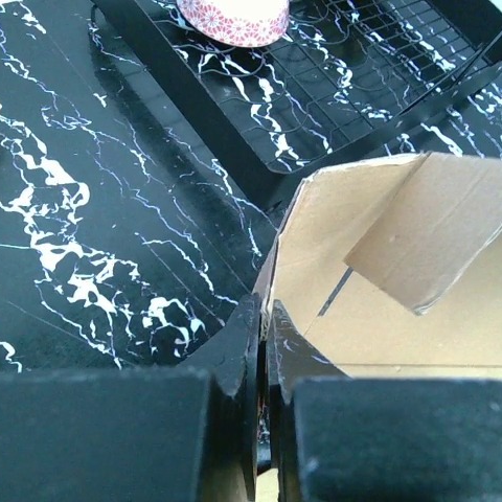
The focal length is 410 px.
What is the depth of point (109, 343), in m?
0.28
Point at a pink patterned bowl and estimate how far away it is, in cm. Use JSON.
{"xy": [241, 23], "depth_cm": 37.6}
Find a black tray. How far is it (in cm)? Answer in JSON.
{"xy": [361, 70], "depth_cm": 47.0}
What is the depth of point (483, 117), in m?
0.50
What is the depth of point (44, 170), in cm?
31.2
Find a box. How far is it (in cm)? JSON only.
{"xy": [427, 264], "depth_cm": 14.9}
